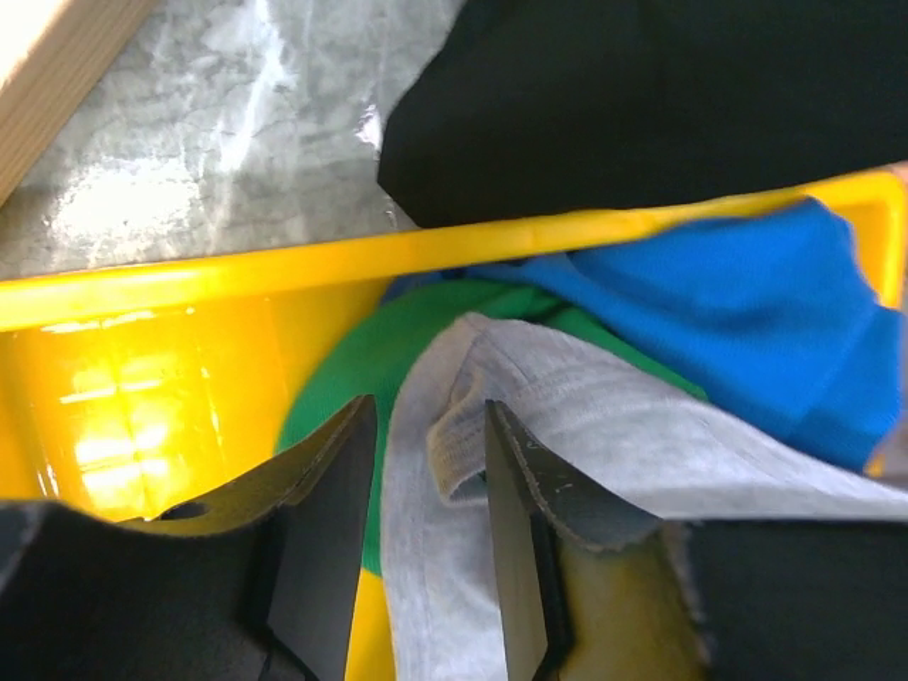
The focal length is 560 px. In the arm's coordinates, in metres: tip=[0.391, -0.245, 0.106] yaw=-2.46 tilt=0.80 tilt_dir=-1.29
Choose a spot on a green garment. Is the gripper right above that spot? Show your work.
Green garment: at (371, 362)
Going straight down, the gripper lands at: (393, 381)
Offset right in the image ≈ -0.005 m
Offset up in the image ≈ 0.004 m
Image right, in the arm's axes = (cos(yaw), sin(yaw)) = (cos(-2.46), sin(-2.46)) = (-0.777, -0.630)
Image up, in the arm's axes = (-sin(yaw), cos(yaw)) = (0.630, -0.777)
Move = offset right · image right + offset up · image up = -0.005 · (-0.777, -0.630) + 0.004 · (0.630, -0.777) = (0.006, 0.000) m
Target = tip + move = (0.391, -0.245) + (0.006, 0.000) = (0.397, -0.245) m
Length of the move = √(0.006² + 0.000²) = 0.006 m
Lined up (within 0.02 m)? 0.006 < 0.02, so yes
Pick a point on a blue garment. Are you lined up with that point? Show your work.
Blue garment: at (758, 308)
Going straight down, the gripper lands at: (393, 381)
Offset right in the image ≈ 0.114 m
Offset up in the image ≈ 0.025 m
Image right, in the arm's axes = (cos(yaw), sin(yaw)) = (cos(-2.46), sin(-2.46)) = (-0.777, -0.630)
Image up, in the arm's axes = (-sin(yaw), cos(yaw)) = (0.630, -0.777)
Move = offset right · image right + offset up · image up = 0.114 · (-0.777, -0.630) + 0.025 · (0.630, -0.777) = (-0.073, -0.091) m
Target = tip + move = (0.391, -0.245) + (-0.073, -0.091) = (0.318, -0.336) m
Length of the move = √((-0.073)² + (-0.091)²) = 0.117 m
Lined up (within 0.02 m)? 0.117 ≥ 0.02, so no
